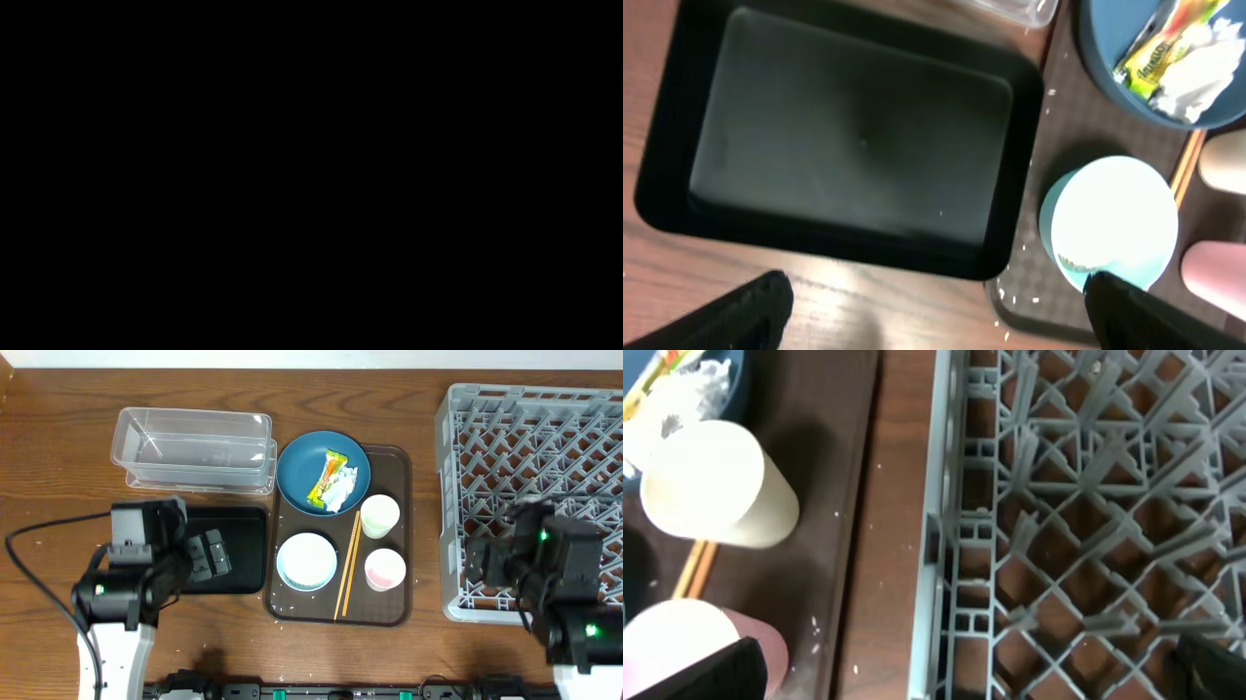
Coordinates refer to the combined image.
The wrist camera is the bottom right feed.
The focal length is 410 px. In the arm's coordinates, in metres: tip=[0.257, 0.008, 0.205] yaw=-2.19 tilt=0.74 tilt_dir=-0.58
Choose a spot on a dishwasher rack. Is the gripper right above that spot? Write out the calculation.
Dishwasher rack: at (1091, 523)
Going straight down, the gripper lands at: (972, 659)
Error right in the image ~ 0.093 m
Error up in the image ~ 0.101 m
Image right, in the arm's axes = (cos(yaw), sin(yaw)) = (cos(-2.19), sin(-2.19)) = (-0.580, -0.814)
Image up, in the arm's axes = (-sin(yaw), cos(yaw)) = (0.814, -0.580)
Move = error right * image right + error up * image up = 0.093 * (-0.580, -0.814) + 0.101 * (0.814, -0.580) = (0.028, -0.134) m
Goal = tip + move = (0.257, 0.008) + (0.028, -0.134) = (0.285, -0.126) m
Length of the move = sqrt(0.028**2 + (-0.134)**2) = 0.137 m
Lined up (within 0.02 m)? 0.137 >= 0.02, so no
